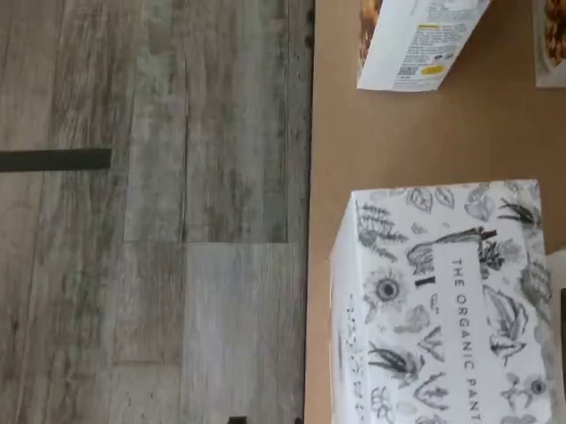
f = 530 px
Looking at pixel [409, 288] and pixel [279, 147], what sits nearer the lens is pixel [409, 288].
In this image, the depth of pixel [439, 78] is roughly 362mm.
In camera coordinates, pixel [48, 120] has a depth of 462mm.
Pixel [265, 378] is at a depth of 418mm.
